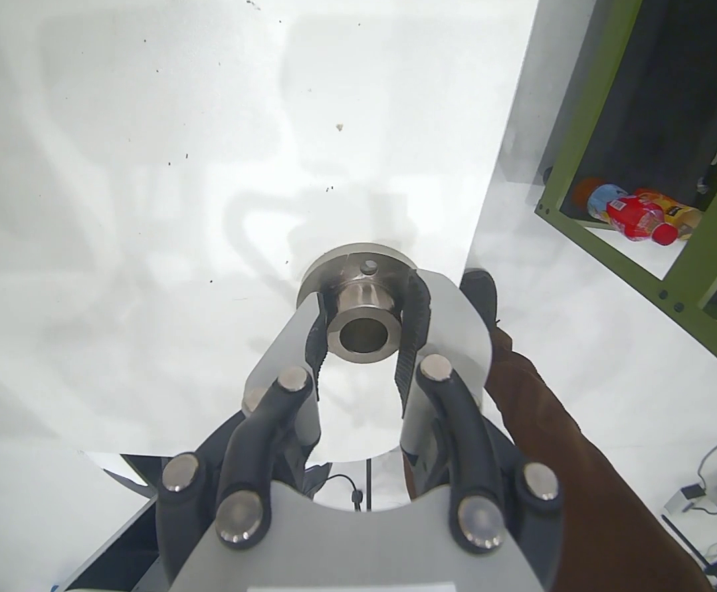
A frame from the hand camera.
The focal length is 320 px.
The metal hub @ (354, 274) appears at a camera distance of 13 cm.
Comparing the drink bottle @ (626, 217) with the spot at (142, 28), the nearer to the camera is the spot at (142, 28).
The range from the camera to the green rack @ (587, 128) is 50 cm.
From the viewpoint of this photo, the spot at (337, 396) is 18 cm away.
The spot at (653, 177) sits 55 cm from the camera.
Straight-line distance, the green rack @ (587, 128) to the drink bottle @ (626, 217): 16 cm.
